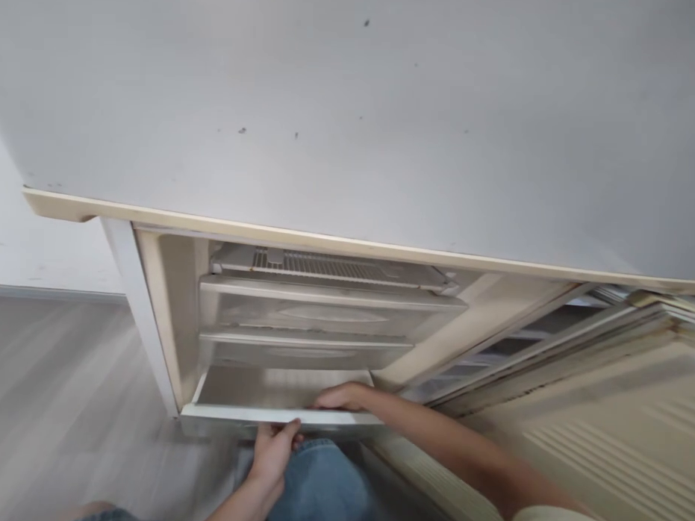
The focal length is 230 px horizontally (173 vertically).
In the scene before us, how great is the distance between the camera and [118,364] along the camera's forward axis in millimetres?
566

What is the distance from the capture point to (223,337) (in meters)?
0.341

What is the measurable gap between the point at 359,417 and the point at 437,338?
9.57 inches

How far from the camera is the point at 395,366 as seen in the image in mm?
529

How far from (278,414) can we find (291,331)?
22.8 cm

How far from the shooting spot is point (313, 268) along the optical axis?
0.356 m

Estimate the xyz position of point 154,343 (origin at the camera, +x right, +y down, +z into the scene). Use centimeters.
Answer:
(-26.1, 15.4, 26.4)

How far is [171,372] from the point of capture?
0.334m

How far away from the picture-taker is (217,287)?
25.7 centimetres

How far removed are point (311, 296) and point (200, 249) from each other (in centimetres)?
16.2

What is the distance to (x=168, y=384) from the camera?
1.195 ft

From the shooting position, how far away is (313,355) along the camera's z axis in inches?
19.05

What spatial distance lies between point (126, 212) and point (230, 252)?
0.737 feet

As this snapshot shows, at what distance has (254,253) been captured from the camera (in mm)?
332

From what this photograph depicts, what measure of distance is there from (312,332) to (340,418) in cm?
24.4

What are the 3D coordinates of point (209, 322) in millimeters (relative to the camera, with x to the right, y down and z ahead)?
(-209, 127, 315)

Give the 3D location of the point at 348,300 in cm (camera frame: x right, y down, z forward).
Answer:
(-0.1, 7.3, 32.9)
